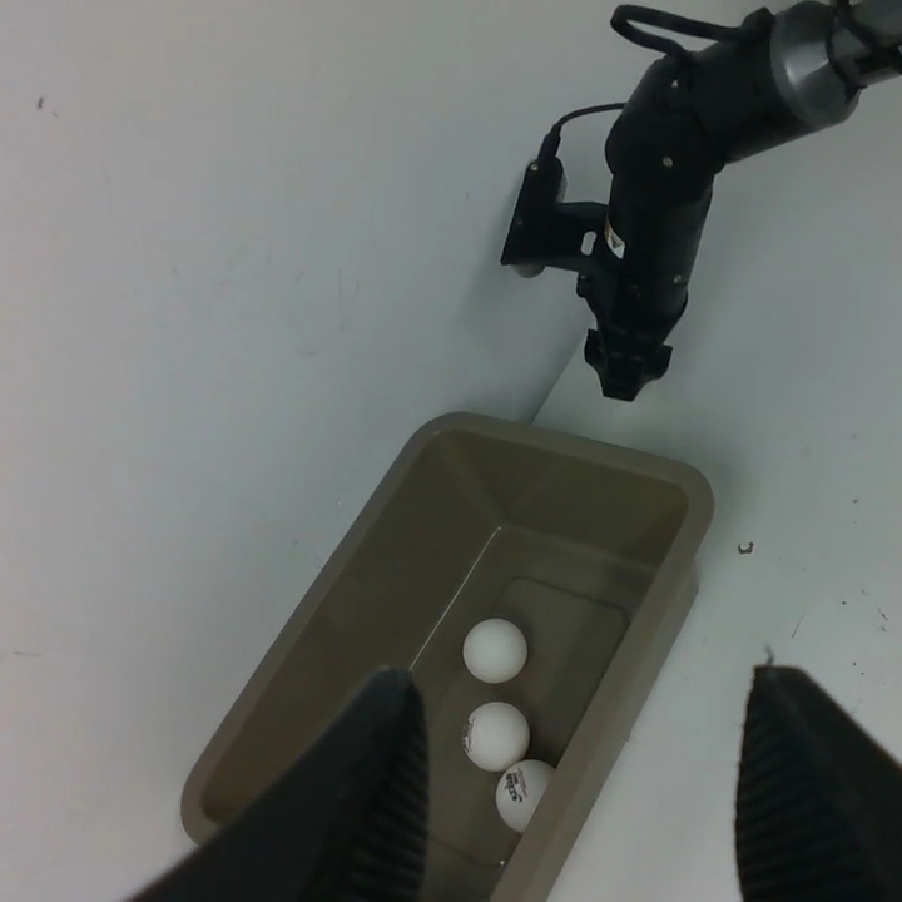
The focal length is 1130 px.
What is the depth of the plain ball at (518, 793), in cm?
63.1
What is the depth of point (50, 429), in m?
0.535
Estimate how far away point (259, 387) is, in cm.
63.3
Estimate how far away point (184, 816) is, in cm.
64.4
